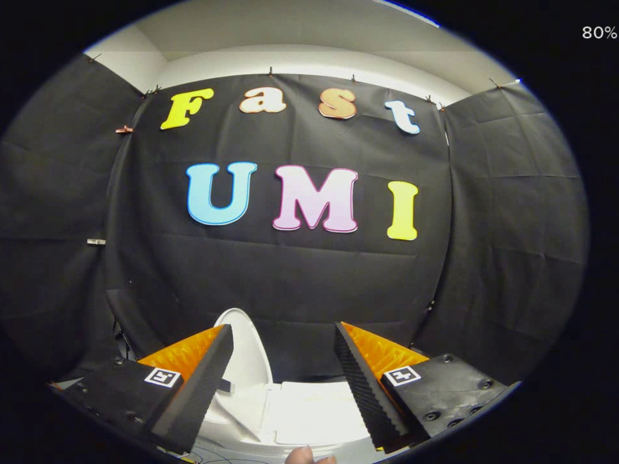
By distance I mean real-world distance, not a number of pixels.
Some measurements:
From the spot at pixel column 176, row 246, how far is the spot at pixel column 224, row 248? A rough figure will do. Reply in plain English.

Taking depth into account, the spot at pixel column 176, row 246 and the spot at pixel column 224, row 248 are 25 centimeters apart.

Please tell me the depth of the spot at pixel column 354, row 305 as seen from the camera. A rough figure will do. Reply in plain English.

Measured from the camera, the spot at pixel column 354, row 305 is 93 centimeters away.

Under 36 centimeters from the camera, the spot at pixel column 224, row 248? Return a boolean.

false

